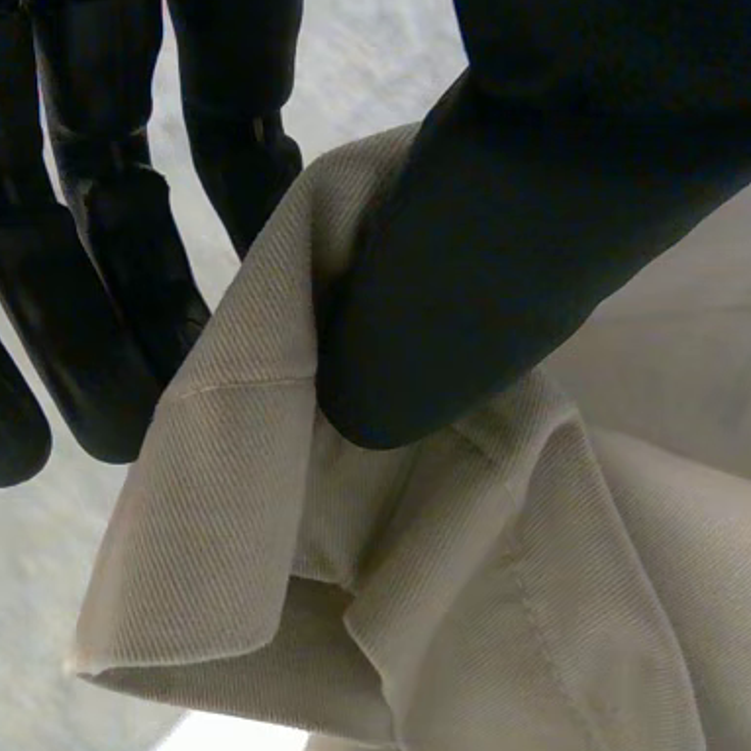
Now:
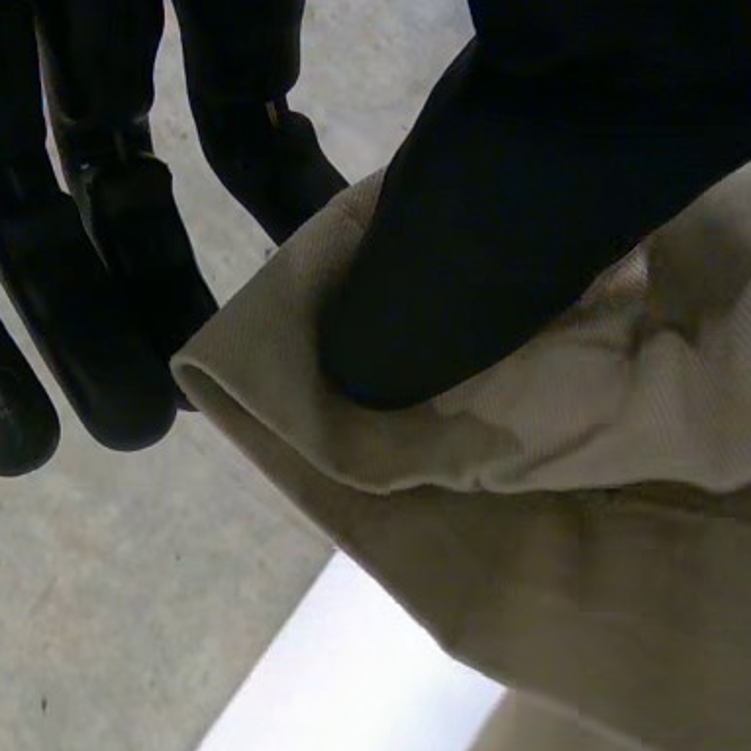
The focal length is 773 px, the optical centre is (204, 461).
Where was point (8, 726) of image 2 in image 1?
[35, 697]
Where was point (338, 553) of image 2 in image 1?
hidden
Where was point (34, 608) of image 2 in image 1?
[67, 612]
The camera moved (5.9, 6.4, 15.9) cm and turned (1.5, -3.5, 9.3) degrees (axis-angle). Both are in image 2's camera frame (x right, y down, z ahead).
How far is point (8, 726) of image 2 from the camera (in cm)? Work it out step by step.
Match in image 1: (35, 697)
Lens distortion: small
Without the rotation = (35, 697) rotated by (-1.5, 3.5, -9.3) degrees = (124, 737)
Parallax in x = 124 - 8 = 116 px
Pixels from centre = 124 - 204 = -80 px
Depth = (focal length * move right - pixels from centre * move ahead) / parallax = (773 * 5.9 - (-80) * 15.9) / 116 = (4560.7 - (-1272)) / 116 = 5832.7 / 116 = 50.3 cm
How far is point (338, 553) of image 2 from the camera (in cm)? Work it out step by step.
Match in image 1: hidden, so can't triangulate
Estimated depth ~ 53.7 cm
